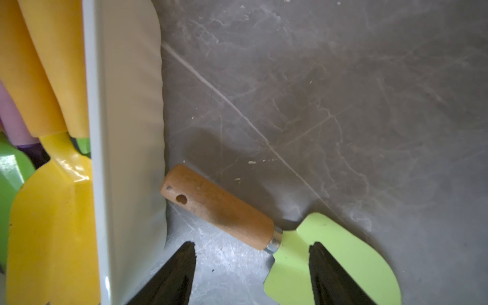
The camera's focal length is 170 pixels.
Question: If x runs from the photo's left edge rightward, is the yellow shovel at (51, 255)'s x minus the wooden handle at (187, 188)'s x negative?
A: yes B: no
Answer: A

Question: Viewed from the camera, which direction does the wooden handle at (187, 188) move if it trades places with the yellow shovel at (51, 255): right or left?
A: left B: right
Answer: A

